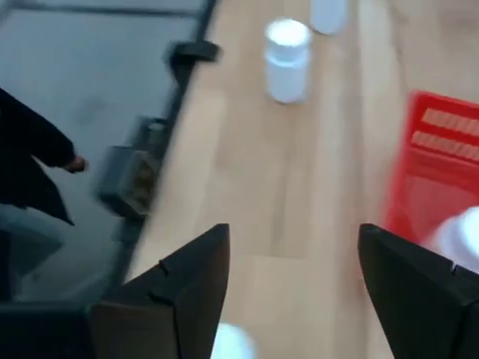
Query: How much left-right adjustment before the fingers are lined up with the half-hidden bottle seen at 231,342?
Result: That's 0.032 metres left.
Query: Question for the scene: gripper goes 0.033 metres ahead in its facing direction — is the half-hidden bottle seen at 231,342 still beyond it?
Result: Yes.
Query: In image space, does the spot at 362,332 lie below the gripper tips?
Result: Yes.
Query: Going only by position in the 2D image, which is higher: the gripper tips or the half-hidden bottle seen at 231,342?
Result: In the 2D image, the gripper tips appear higher than the half-hidden bottle seen at 231,342.
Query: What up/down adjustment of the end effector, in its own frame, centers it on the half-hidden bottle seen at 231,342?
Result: Shift 0.131 metres down.
